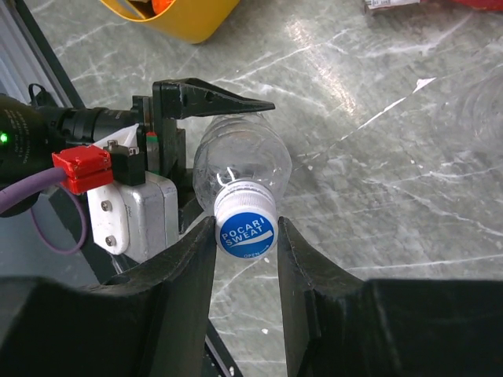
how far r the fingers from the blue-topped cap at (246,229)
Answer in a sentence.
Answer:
Measured from the fingertips, the blue-topped cap at (246,229) is 0.011 m away.
